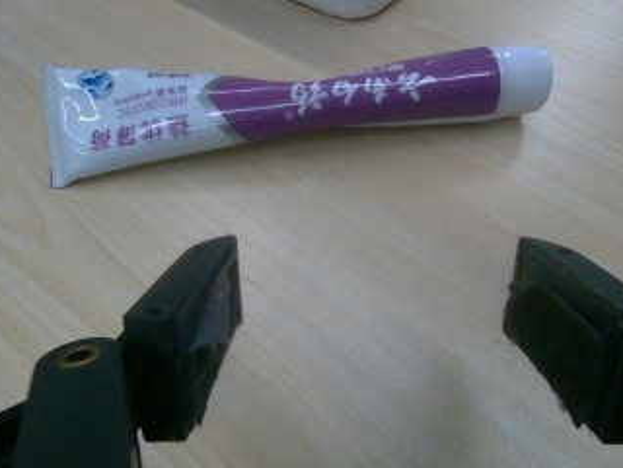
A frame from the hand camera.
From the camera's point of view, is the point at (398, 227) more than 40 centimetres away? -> No.
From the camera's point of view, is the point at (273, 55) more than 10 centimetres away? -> Yes.
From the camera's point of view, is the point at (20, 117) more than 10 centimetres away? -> Yes.
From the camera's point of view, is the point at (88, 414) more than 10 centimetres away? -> No.
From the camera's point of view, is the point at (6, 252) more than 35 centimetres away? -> No.
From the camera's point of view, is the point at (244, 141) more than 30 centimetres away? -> No.
